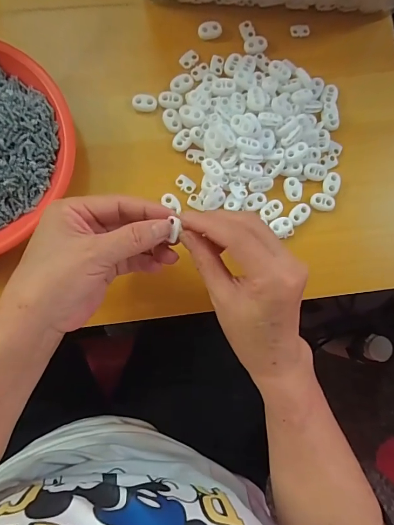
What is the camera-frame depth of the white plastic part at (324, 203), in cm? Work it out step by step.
Edges: (309, 202), (335, 202)
Actual span across the line of sight ≈ 2.4 cm
Apparent span = 335 - 309 = 26 px
Focal length ≈ 370 px
Distance from the camera = focal length · actual span / apparent span = 370 · 2.4 / 26 = 34.2 cm
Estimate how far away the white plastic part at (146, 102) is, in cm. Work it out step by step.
Edges: (131, 103), (157, 103)
Actual span across the line of sight ≈ 2.4 cm
Apparent span = 157 - 131 = 26 px
Distance from the camera = focal length · actual span / apparent span = 370 · 2.4 / 26 = 34.2 cm
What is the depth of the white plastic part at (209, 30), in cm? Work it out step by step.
Edges: (197, 30), (222, 31)
Actual span across the line of sight ≈ 2.3 cm
Apparent span = √((222 - 197)² + (31 - 30)²) = 25 px
Distance from the camera = focal length · actual span / apparent span = 370 · 2.3 / 25 = 34.0 cm
